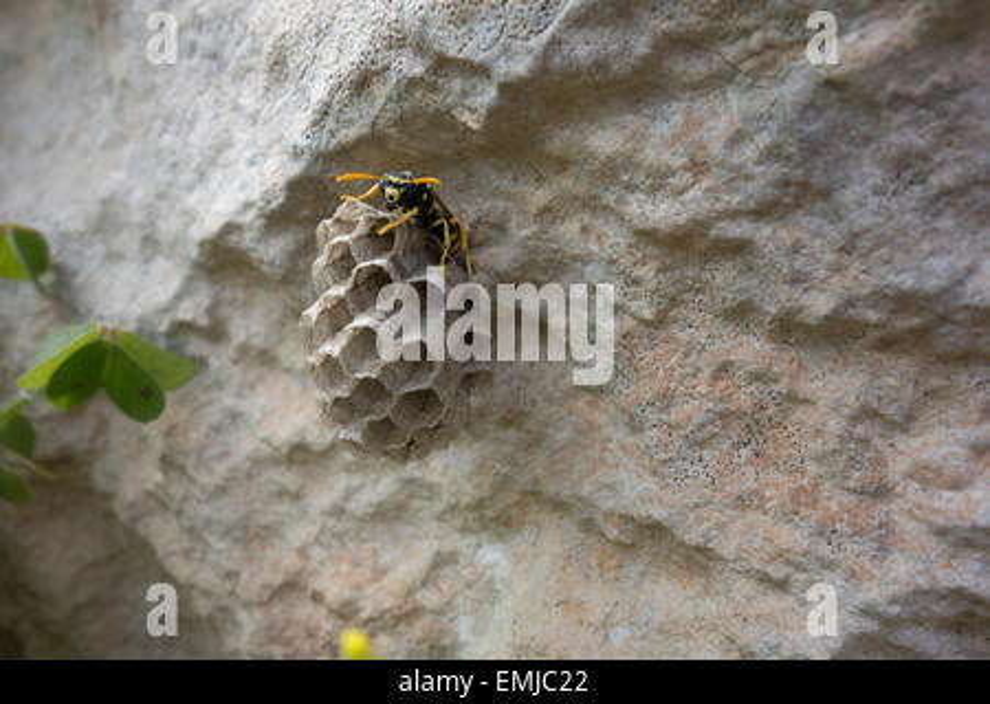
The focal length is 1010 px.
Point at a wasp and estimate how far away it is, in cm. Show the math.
Location: (419, 210)
Edges: (342, 174), (469, 251)
Apparent size = sqrt((469 - 342)^2 + (251 - 174)^2) = 149 px
Actual size ≈ 1.8 cm
Depth = focal length * actual size / apparent size = 1010 * 1.8 / 149 = 12.2 cm
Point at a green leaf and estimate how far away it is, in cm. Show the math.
Location: (157, 361)
Edges: (115, 337), (188, 379)
Apparent size = sqrt((188 - 115)^2 + (379 - 337)^2) = 84 px
Actual size ≈ 1.3 cm
Depth = focal length * actual size / apparent size = 1010 * 1.3 / 84 = 15.6 cm
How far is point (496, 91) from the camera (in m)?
0.121
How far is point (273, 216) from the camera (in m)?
0.142
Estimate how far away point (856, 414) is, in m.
0.119
